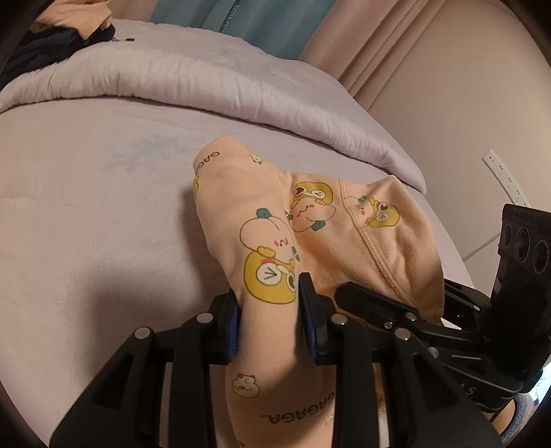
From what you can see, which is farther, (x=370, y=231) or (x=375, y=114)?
(x=375, y=114)

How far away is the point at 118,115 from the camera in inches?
7.20

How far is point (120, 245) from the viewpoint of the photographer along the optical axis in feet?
0.375

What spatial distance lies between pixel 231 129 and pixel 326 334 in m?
0.276

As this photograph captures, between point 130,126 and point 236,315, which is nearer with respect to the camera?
point 236,315

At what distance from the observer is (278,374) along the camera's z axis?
3.00 inches

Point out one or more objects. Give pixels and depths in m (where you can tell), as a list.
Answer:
- pale lilac bedsheet (86, 224)
- rolled lilac quilt (207, 83): 0.234 m

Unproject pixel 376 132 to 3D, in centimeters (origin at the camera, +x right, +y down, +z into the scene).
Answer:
(26.9, -25.7, 50.1)

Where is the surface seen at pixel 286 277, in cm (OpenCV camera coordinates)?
(0.4, 2.4, 9.7)

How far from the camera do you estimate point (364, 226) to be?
152 mm

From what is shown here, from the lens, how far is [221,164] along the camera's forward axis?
13.8 centimetres

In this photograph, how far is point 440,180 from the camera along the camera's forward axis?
0.833m

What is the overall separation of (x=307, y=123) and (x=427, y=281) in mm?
305

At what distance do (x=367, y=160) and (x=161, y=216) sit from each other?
46.4 centimetres

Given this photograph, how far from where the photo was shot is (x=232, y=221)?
11.3 cm

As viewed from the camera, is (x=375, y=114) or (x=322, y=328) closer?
(x=322, y=328)

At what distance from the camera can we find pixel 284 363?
0.079m

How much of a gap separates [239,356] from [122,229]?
11.6 cm
